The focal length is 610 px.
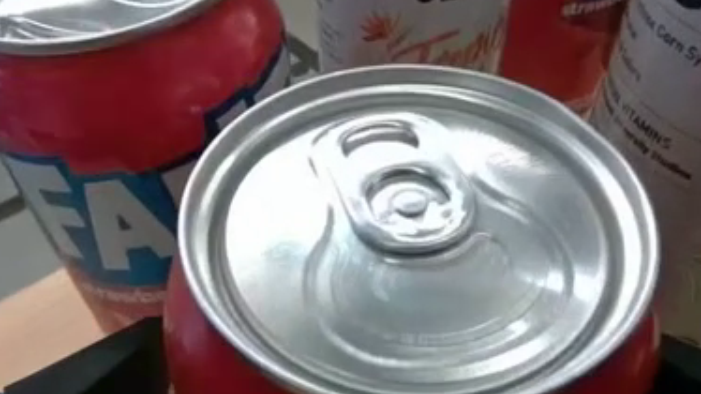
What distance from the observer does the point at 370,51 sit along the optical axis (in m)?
0.169

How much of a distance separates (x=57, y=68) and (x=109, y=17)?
0.041 ft

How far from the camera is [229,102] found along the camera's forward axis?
0.372ft

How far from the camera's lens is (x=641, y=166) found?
11.5 cm

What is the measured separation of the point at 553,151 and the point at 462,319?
0.028 m

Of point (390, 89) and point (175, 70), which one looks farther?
point (175, 70)

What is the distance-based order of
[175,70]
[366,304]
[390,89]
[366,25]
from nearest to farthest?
[366,304]
[390,89]
[175,70]
[366,25]

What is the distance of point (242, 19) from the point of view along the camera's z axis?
115mm

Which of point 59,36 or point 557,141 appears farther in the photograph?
point 59,36

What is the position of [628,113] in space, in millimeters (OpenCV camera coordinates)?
(51, -15, 115)

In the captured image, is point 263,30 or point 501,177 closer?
point 501,177

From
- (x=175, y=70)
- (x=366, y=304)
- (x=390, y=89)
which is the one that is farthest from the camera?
(x=175, y=70)

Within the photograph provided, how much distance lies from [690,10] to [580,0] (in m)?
0.136

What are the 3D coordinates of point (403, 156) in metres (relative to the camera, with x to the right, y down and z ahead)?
(0.006, -0.005, 0.076)

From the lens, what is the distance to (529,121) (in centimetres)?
8.0

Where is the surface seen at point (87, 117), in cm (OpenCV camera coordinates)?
(-4.6, -1.4, 10.4)

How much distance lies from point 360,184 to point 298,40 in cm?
227.4

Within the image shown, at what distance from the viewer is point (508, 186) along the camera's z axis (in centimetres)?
7.4

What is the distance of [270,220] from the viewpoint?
0.072 m

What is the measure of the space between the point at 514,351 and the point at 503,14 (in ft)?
0.437

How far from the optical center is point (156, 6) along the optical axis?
10.8 centimetres

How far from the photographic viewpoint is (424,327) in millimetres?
62

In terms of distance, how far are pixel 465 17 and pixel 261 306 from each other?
120 mm
